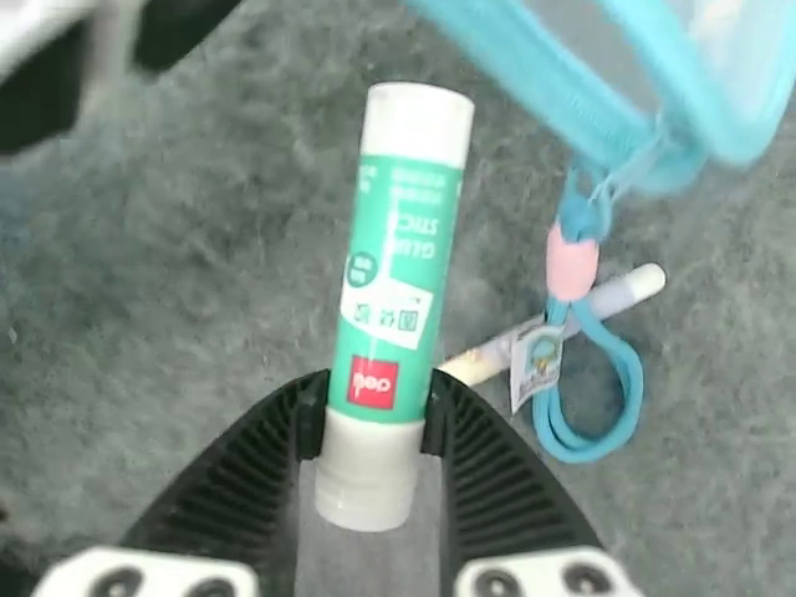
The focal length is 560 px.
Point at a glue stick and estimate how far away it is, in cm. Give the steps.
Position in the image: (397, 287)
Edges: (361, 531), (423, 84)
Size in pixels = sqrt((423 - 361)^2 + (531 - 84)^2) = 451 px
Real size: about 9.2 cm
Depth = focal length * real size / size in pixels = 560 * 9.2 / 451 = 11.4 cm
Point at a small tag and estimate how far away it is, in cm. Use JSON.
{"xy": [536, 360], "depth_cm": 21.9}
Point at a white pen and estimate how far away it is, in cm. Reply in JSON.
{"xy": [610, 299], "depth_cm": 21.7}
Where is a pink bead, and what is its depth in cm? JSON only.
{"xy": [575, 265], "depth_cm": 18.9}
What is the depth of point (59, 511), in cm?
22.3
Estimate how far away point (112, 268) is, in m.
0.20
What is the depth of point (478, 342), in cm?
22.3
